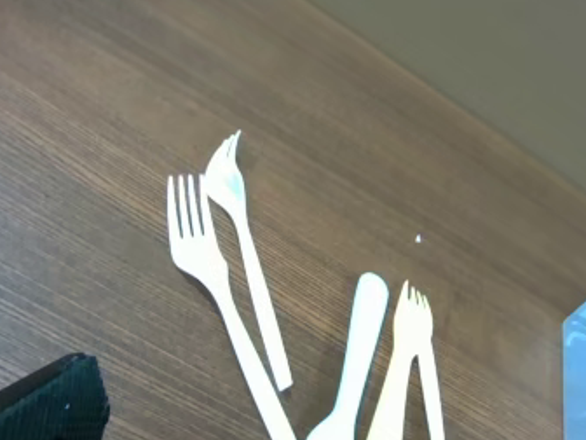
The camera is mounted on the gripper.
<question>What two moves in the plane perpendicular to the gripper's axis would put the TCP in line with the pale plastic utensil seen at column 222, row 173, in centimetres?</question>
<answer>9.4 cm left, 7.7 cm down</answer>
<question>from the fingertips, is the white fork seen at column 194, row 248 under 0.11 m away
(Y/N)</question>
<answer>N</answer>
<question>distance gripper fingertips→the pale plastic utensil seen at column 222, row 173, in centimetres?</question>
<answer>Approx. 27.3 cm</answer>
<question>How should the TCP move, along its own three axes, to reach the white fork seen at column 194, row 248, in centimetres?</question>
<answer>9.6 cm left, 9.2 cm down, 18.3 cm forward</answer>
